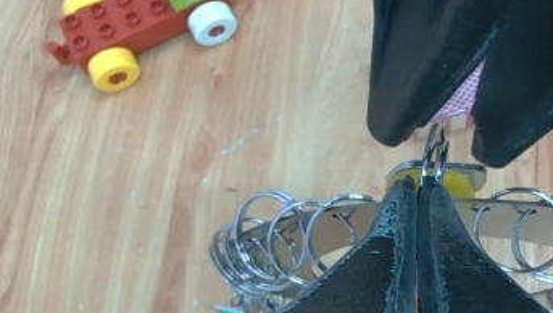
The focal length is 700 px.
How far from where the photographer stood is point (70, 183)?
1.420 feet

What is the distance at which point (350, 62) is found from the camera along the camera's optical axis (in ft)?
1.398

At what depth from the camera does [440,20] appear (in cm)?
12.6

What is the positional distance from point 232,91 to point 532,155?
0.183m

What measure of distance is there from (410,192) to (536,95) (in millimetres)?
38

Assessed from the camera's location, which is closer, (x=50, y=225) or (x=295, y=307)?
(x=295, y=307)

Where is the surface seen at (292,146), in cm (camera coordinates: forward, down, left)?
(41.4, -0.6, -1.1)

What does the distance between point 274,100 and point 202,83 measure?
4.7cm

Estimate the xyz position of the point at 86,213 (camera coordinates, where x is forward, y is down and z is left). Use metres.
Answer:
(0.424, 0.031, 0.103)

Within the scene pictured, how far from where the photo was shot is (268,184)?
408mm

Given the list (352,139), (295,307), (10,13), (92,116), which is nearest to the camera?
(295,307)

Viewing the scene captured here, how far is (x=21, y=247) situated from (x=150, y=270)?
0.246ft

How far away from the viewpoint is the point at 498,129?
0.516ft

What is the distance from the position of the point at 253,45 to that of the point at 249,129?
57 mm

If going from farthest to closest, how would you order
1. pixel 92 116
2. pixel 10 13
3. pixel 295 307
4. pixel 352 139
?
pixel 10 13 → pixel 92 116 → pixel 352 139 → pixel 295 307

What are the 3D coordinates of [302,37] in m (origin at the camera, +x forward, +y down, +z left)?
(0.439, -0.074, -0.017)

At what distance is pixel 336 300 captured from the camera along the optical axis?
0.087m

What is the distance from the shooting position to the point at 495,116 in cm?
16.0

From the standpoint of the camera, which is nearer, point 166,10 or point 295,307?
point 295,307

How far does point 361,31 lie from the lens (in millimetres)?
432

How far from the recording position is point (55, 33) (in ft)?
1.557

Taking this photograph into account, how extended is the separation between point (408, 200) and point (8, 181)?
357mm
